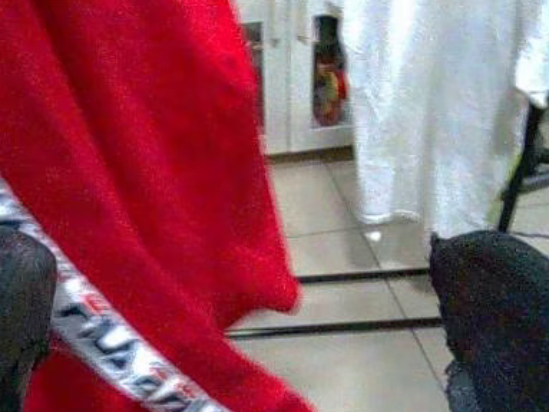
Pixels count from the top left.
What is the distance between the camera and point (483, 94)? [cm] Answer in a sentence.
Answer:
In camera coordinates, point (483, 94) has a depth of 89.7 centimeters.
Can you tell how far point (479, 240) is from the camera? [cm] Answer in a sentence.
Answer:
Looking through the camera, point (479, 240) is about 9.3 centimeters away.
What's the depth of point (16, 183) in this frame? [cm] Answer in a sentence.
Answer:
The camera is separated from point (16, 183) by 16.7 centimeters.
Estimate the distance from the camera to point (500, 155). [cm] Answer in a sentence.
Answer:
The distance from the camera to point (500, 155) comes out to 92.8 centimeters.
How far off is point (506, 371) from whoever took this picture? [cm] Answer in a sentence.
Answer:
Measured from the camera, point (506, 371) is 8.2 centimeters away.
What depth would a depth sensor at the camera report for point (35, 317)? [cm] Answer in a sentence.
Answer:
The picture puts point (35, 317) at a depth of 8.2 centimeters.
